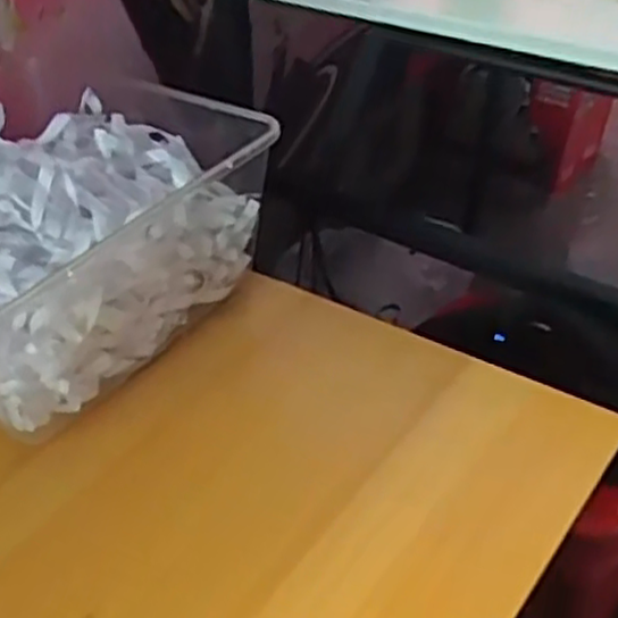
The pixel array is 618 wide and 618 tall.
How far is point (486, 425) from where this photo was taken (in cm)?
57.6

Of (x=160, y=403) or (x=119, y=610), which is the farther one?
(x=160, y=403)

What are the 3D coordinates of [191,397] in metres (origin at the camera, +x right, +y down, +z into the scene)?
(-0.088, 0.066, 0.585)

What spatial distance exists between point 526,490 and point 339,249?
816 millimetres

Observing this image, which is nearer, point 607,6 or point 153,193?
point 153,193

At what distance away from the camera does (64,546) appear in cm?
46.8

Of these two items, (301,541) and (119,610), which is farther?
(301,541)

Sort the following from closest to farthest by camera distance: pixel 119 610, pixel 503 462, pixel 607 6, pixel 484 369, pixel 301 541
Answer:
1. pixel 119 610
2. pixel 301 541
3. pixel 503 462
4. pixel 484 369
5. pixel 607 6

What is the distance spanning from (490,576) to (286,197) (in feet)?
2.10

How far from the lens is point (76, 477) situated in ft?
1.67

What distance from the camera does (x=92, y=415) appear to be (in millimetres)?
560

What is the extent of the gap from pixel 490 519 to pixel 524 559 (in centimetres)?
3.7

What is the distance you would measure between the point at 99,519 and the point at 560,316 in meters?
0.49

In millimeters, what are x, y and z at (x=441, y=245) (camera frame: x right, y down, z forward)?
(139, -64, 892)

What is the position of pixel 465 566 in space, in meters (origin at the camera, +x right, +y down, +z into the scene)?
(0.096, 0.159, 0.486)

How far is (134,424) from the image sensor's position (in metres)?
0.56

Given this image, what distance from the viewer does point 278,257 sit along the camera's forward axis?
1.32 meters

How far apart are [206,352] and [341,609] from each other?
23.9 centimetres

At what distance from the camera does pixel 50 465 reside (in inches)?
20.19

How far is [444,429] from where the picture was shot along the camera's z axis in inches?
22.57

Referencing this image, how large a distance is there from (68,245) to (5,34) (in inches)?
11.12

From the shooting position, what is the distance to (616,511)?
657 millimetres

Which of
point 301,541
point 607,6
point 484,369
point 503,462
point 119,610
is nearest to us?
point 119,610
